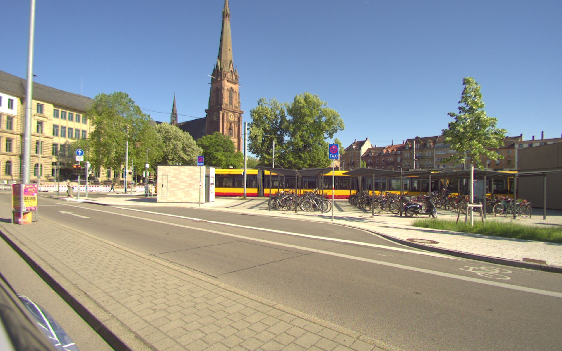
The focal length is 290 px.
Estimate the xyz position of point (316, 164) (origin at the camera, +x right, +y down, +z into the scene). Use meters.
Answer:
(7.97, -1.97, 58.06)

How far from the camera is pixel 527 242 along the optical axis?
813 centimetres

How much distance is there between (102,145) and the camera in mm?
64872

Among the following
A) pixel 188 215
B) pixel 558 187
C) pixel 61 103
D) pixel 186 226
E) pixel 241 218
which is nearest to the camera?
pixel 186 226

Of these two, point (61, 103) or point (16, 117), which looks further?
point (61, 103)

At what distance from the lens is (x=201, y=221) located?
1254 centimetres

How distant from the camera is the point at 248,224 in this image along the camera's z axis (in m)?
11.4

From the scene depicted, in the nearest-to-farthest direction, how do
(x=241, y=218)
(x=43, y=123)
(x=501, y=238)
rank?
(x=501, y=238)
(x=241, y=218)
(x=43, y=123)

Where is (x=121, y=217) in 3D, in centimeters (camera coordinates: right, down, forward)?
(-708, 189, 1335)

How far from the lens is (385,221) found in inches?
546

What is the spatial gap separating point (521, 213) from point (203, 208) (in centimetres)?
1834

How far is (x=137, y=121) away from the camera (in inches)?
2475

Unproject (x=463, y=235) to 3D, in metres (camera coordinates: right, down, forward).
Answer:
(5.91, 1.88, 9.26)

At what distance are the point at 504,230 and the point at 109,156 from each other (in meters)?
68.7

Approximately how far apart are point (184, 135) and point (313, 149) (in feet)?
115

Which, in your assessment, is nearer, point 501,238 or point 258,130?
point 501,238

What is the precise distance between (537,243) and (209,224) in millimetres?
10270

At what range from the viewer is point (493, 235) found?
9375 millimetres

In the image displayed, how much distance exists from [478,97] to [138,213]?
16.7 metres

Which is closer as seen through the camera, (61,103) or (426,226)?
(426,226)

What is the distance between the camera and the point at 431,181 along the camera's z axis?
15835mm

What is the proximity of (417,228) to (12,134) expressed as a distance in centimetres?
7942

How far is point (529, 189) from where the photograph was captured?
22723mm
